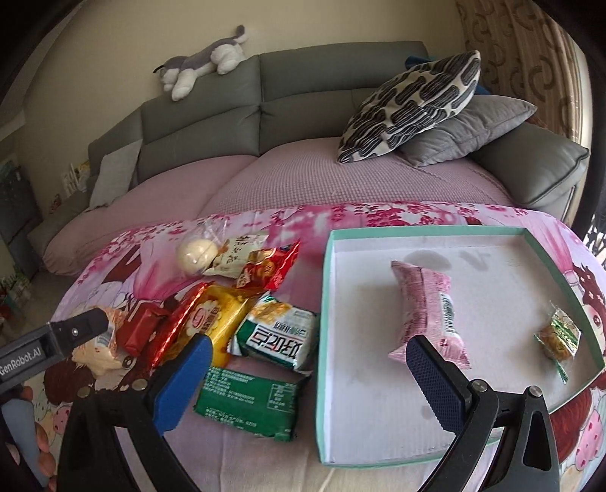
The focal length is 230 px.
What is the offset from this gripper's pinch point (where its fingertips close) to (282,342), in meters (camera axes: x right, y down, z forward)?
(-0.020, 0.022, 0.044)

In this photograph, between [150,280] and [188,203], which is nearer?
[150,280]

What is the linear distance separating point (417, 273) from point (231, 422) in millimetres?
185

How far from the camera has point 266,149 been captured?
2.900 ft

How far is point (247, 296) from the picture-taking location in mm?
204

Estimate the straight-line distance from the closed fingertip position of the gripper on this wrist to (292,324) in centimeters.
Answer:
5.7

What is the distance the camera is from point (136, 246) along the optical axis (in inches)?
14.70

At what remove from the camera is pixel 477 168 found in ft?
1.355

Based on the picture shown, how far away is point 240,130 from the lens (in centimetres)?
84.8

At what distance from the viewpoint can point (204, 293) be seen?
0.208 meters

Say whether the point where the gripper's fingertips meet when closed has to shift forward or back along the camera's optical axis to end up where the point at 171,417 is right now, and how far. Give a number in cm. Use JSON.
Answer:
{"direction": "back", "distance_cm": 6.9}

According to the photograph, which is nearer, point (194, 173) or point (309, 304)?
point (309, 304)

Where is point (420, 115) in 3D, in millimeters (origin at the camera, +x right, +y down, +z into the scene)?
(228, -305, 354)

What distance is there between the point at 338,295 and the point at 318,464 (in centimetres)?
15.7

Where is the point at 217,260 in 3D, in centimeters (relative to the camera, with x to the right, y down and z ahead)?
(-11.8, -0.8, 29.0)

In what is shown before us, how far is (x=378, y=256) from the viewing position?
0.261 meters

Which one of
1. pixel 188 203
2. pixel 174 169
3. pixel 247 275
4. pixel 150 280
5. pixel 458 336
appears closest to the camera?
pixel 458 336

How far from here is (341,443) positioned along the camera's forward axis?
0.415 feet

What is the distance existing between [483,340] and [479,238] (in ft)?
0.481

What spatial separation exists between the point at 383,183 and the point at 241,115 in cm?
78.9

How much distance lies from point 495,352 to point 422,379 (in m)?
0.133

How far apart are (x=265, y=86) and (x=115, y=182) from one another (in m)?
0.924

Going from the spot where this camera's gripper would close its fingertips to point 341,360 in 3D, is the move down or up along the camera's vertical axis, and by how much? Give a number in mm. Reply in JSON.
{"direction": "down", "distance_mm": 39}

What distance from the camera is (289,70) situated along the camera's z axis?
2.436 ft

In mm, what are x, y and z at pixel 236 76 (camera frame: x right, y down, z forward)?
(-323, -873, 765)

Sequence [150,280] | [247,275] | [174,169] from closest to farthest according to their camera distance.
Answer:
[247,275]
[150,280]
[174,169]

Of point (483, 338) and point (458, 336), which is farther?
point (483, 338)
